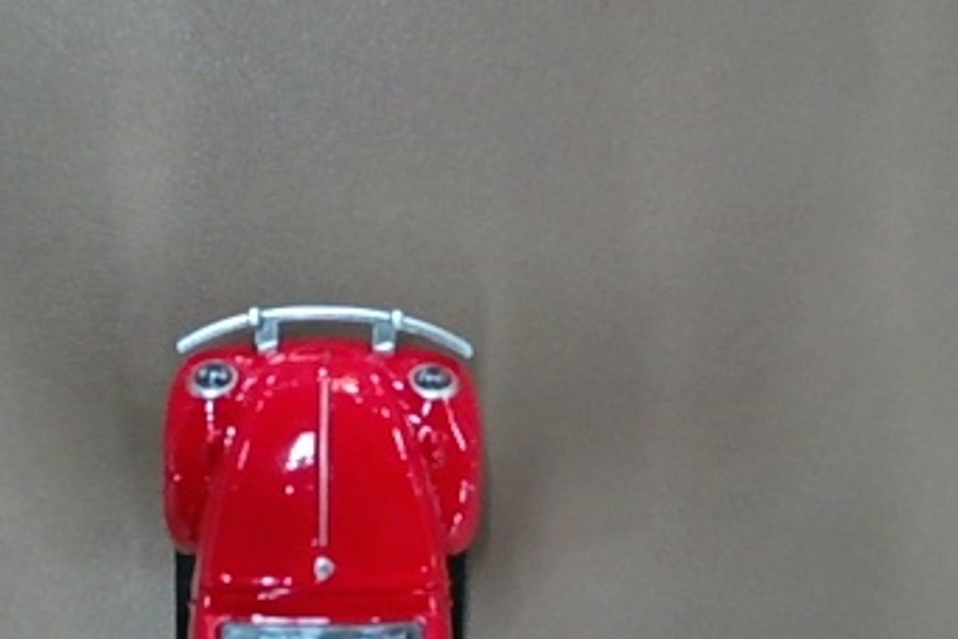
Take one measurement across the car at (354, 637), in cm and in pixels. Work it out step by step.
Actual size ≈ 3.5 cm
Endpoints: (180, 637), (455, 637)
Apparent size = 455 - 180 = 275 px
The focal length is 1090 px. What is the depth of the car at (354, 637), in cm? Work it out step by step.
Distance = focal length · actual size / apparent size = 1090 · 3.5 / 275 = 13.9 cm
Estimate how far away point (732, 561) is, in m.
0.173
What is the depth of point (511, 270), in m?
0.167
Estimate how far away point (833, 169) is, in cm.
16.8
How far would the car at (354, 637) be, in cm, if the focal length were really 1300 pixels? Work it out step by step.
Distance = focal length · actual size / apparent size = 1300 · 3.5 / 275 = 16.5 cm
